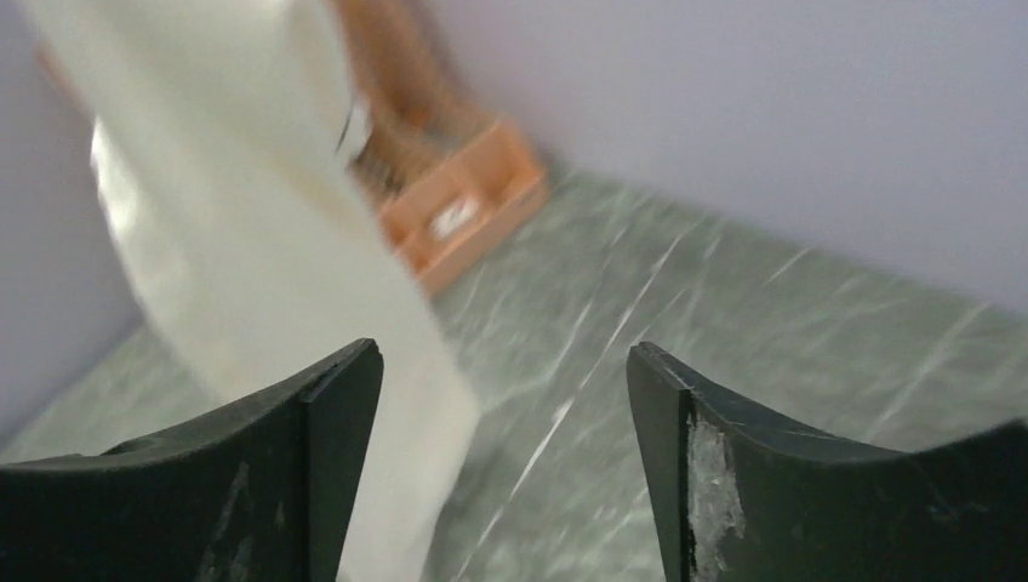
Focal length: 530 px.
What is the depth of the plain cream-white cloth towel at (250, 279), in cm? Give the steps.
Physical span ≈ 13.3 cm
Edge pixels: (148, 318), (379, 230)
Apparent span = sqrt((379 - 148)^2 + (318 - 230)^2) = 247 px
Depth = focal length * physical span / apparent span = 530 * 13.3 / 247 = 28.5 cm
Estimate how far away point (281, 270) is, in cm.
26.5
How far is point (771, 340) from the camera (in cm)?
48.9
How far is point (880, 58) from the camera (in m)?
0.386
